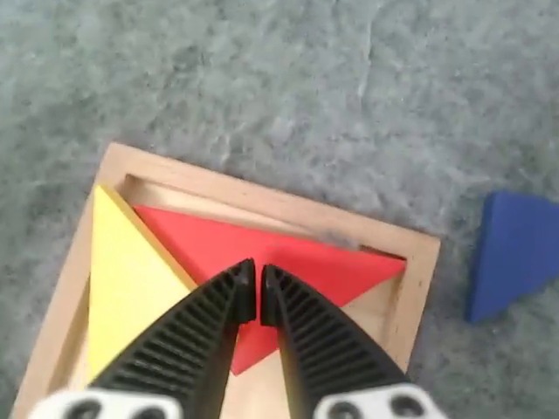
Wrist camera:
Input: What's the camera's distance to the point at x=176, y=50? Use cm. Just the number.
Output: 16.2
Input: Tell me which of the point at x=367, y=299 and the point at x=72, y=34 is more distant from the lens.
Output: point at x=72, y=34
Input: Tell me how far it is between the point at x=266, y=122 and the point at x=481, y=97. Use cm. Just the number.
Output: 8.2
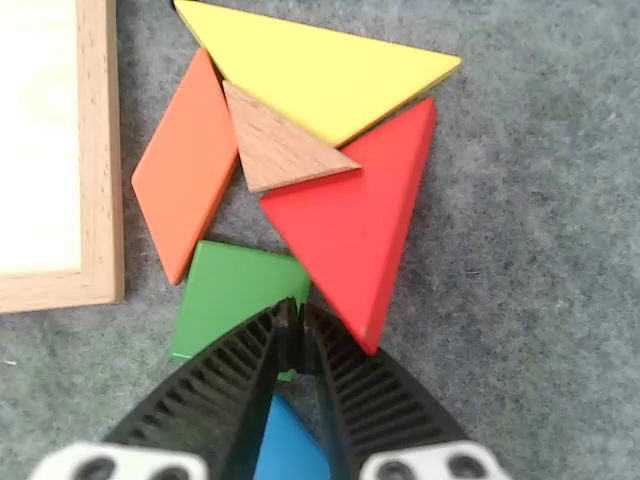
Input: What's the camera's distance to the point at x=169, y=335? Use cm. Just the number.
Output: 13.8
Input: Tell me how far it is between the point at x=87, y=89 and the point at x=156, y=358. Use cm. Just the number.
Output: 8.4
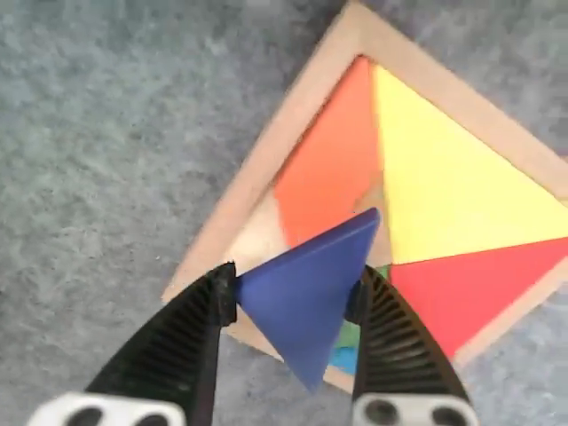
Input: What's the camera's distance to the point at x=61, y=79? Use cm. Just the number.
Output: 12.7
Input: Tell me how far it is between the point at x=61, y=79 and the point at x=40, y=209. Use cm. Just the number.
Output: 5.0
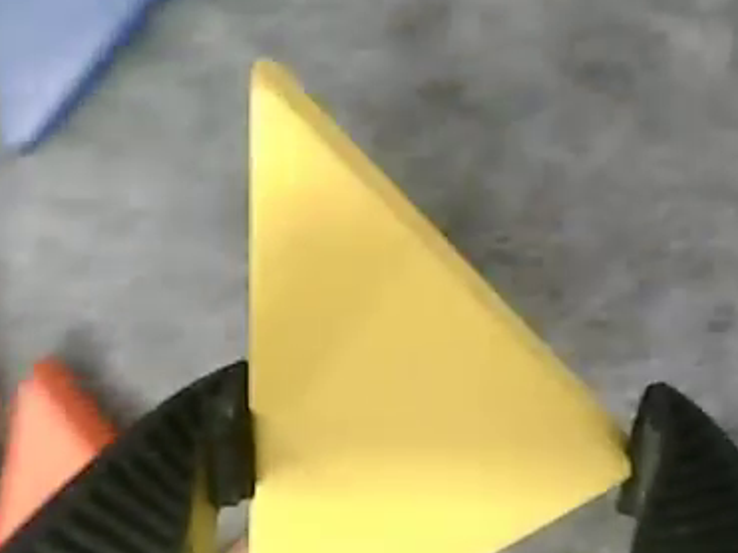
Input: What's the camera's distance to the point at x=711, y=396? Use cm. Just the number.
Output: 14.4
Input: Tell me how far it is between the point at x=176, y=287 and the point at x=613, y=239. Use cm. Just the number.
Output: 6.6
